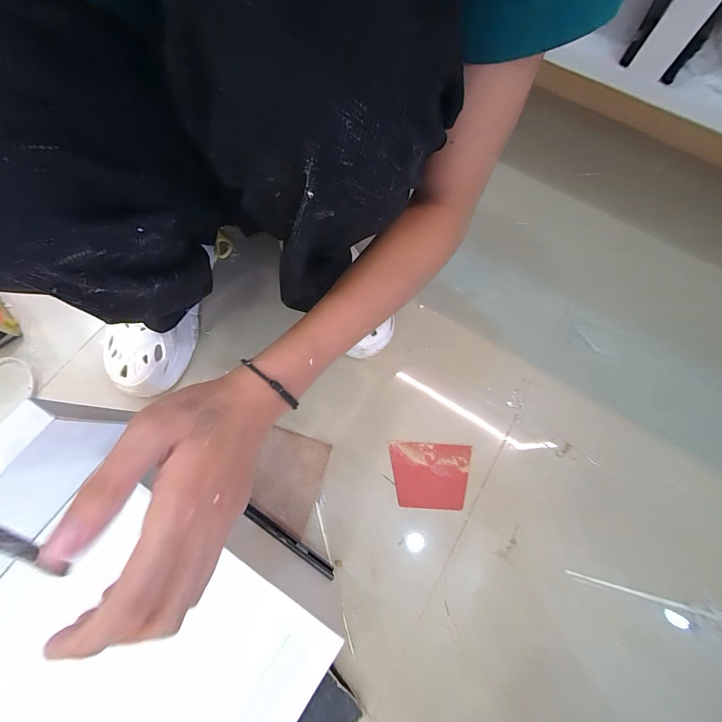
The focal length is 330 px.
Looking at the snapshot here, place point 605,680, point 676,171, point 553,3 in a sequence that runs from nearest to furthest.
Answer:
point 553,3, point 605,680, point 676,171

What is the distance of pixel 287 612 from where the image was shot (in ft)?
0.91

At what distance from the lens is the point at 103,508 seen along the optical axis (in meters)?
0.14

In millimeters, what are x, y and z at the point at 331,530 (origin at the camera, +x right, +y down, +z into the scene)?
(-38, 218, 419)

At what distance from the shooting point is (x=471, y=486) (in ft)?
1.43

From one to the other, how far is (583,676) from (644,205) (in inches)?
31.72

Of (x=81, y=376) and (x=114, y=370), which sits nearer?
(x=114, y=370)

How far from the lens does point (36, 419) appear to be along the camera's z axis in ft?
0.68

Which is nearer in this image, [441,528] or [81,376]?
[441,528]

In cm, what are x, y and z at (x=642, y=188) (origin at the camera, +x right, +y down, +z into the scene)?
(60.3, -36.9, 69.7)

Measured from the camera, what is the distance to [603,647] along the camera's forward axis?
373mm

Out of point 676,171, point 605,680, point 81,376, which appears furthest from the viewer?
point 676,171

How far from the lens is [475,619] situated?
42.4 cm

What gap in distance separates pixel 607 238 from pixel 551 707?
0.79 meters

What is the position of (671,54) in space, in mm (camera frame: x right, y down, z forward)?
(339, -334, 354)

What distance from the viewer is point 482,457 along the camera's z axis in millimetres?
443

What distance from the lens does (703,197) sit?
0.57m

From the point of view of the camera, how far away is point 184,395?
183 millimetres

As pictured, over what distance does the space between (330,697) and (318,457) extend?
0.826 feet

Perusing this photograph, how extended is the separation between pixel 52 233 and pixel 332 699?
483 millimetres

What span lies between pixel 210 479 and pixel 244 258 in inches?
17.41

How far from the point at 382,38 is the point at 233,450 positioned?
24.4 cm

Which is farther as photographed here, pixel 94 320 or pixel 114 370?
pixel 94 320
